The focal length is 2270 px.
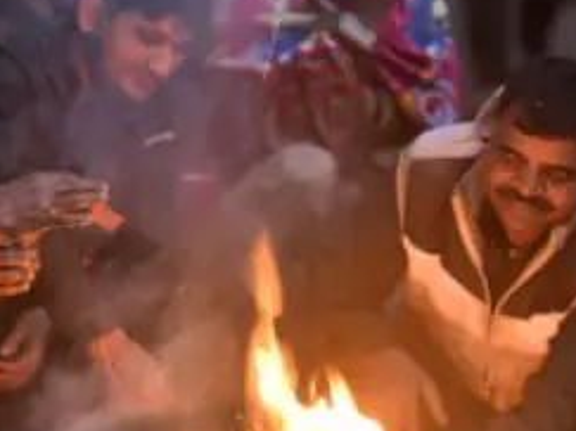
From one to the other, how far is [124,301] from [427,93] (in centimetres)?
115

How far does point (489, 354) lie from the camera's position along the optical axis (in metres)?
4.94

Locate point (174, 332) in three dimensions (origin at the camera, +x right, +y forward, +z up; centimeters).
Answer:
(-27, 536, -28)

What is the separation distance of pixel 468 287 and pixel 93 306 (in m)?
0.87

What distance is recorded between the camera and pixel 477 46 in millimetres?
10677

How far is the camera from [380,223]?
16.8 ft

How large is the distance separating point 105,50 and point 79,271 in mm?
512

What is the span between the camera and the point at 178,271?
5366mm

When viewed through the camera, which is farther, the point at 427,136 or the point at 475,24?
the point at 475,24

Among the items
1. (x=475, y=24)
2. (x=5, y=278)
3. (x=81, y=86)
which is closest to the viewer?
(x=5, y=278)

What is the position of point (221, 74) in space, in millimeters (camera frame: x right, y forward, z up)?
(-173, 5912, 367)

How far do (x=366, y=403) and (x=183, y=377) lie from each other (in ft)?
1.68

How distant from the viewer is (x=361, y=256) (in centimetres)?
518

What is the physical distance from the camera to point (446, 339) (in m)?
5.02

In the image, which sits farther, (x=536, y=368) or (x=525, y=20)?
(x=525, y=20)

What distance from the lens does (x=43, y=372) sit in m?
5.07

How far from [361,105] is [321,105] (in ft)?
0.34

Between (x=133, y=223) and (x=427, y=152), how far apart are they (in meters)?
0.80

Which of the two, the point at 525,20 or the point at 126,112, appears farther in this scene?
the point at 525,20

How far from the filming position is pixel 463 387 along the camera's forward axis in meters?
5.06

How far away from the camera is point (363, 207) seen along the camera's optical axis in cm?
527

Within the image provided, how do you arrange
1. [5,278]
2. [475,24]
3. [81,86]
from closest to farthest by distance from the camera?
[5,278] < [81,86] < [475,24]

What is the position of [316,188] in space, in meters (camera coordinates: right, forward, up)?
(0.07, 5.54, 0.07)
